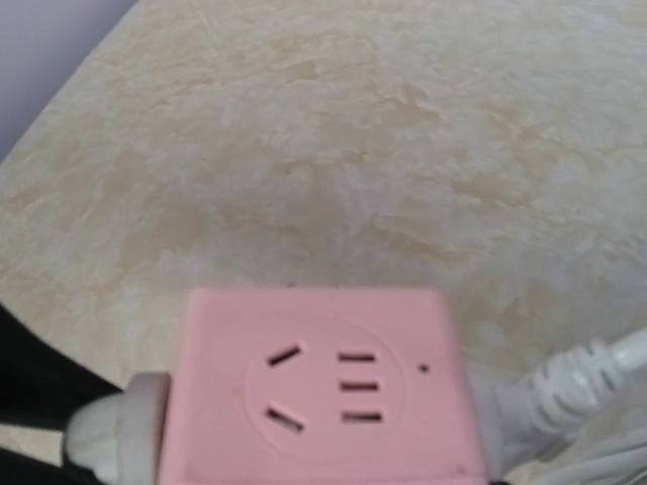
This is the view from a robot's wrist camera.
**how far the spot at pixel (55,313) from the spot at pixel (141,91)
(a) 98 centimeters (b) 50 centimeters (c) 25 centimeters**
c

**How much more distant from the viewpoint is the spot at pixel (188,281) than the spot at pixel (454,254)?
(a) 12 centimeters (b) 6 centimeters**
b

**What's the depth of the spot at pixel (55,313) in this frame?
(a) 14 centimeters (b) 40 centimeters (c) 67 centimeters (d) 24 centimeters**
b

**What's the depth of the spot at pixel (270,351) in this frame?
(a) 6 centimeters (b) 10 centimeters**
b

